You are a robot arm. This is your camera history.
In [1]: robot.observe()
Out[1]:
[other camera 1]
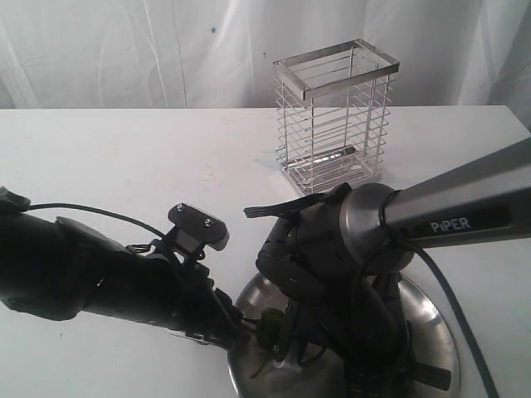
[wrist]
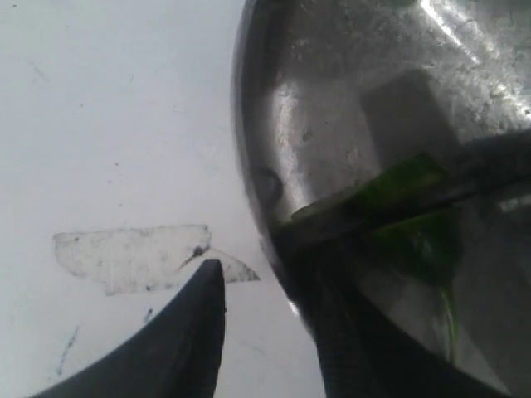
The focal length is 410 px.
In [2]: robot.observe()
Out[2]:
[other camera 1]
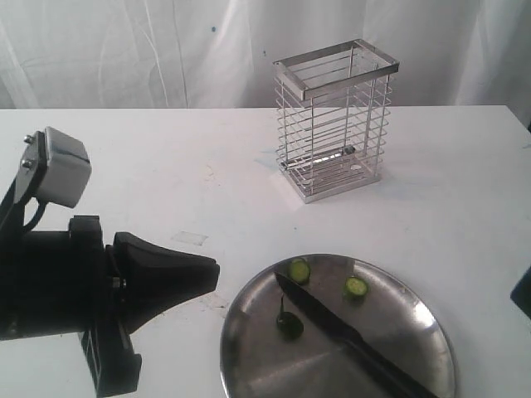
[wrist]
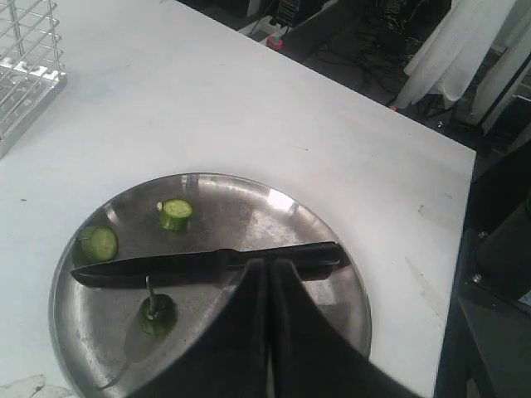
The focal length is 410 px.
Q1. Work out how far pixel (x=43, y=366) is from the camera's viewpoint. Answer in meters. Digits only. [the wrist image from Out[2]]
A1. 0.28

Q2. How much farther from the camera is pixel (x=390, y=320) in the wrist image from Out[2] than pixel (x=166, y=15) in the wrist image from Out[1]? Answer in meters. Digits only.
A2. 0.22

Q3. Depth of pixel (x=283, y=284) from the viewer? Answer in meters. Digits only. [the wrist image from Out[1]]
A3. 0.14

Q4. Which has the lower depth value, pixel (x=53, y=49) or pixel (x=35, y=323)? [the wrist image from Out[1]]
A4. pixel (x=35, y=323)

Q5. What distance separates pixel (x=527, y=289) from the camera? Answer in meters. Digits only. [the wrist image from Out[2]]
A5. 0.41

